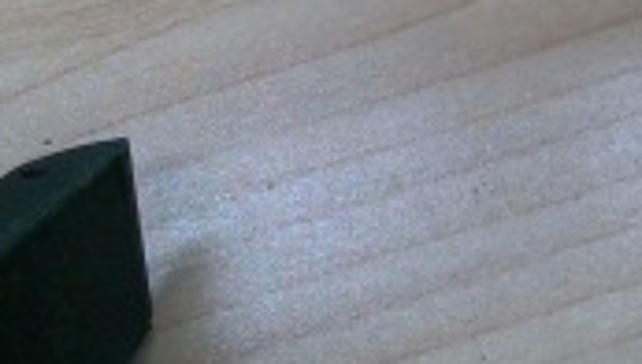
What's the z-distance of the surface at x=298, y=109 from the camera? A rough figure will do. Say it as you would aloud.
Eleven centimetres

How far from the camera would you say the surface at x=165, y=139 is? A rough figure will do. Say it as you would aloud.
Eleven centimetres

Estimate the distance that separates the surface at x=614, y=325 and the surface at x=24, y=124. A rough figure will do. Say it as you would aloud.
Eight centimetres

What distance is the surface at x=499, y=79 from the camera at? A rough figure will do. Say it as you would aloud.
Eleven centimetres

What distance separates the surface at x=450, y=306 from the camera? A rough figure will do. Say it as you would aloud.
Ten centimetres

